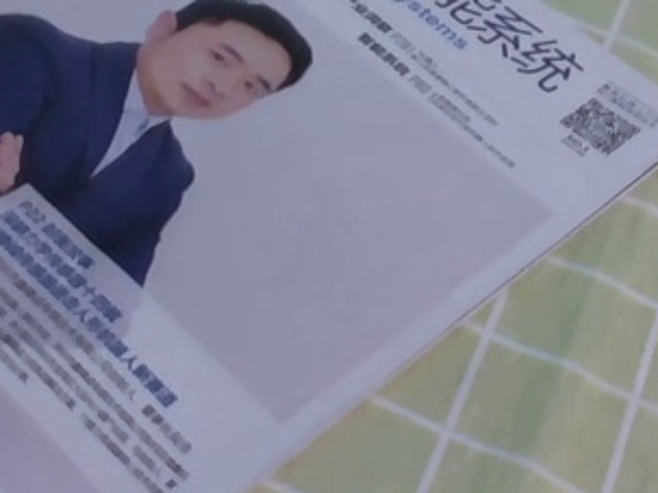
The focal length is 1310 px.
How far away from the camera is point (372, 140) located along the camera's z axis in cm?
44.8

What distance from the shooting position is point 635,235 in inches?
17.67

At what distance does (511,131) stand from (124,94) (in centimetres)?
13.6

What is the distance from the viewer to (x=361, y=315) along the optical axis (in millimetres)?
399

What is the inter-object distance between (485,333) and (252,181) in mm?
89

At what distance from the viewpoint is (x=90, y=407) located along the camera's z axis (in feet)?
1.17

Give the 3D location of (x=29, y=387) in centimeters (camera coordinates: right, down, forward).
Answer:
(-8.2, 3.9, 35.7)

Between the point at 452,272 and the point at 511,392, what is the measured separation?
0.150ft

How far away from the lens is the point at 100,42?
1.471 feet

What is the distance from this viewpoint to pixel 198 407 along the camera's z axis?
14.38 inches

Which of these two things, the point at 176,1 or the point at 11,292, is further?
the point at 176,1

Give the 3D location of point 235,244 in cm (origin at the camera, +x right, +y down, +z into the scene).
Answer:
(-2.9, -0.1, 40.5)

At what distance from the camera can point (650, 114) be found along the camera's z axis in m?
0.49

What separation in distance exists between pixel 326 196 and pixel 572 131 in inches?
4.03

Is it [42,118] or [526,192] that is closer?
[42,118]

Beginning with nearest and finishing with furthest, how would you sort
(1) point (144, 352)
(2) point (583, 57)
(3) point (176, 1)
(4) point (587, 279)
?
(1) point (144, 352)
(4) point (587, 279)
(3) point (176, 1)
(2) point (583, 57)

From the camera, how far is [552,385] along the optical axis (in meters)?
0.40

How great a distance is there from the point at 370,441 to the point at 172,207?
0.10m

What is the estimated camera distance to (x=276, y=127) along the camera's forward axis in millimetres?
442

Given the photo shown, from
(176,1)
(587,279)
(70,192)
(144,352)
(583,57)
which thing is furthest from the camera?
(583,57)

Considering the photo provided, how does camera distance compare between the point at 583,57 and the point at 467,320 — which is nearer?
the point at 467,320

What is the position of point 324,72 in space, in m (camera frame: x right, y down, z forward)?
(-0.002, -0.061, 0.465)

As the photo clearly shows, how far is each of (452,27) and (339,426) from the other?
187mm
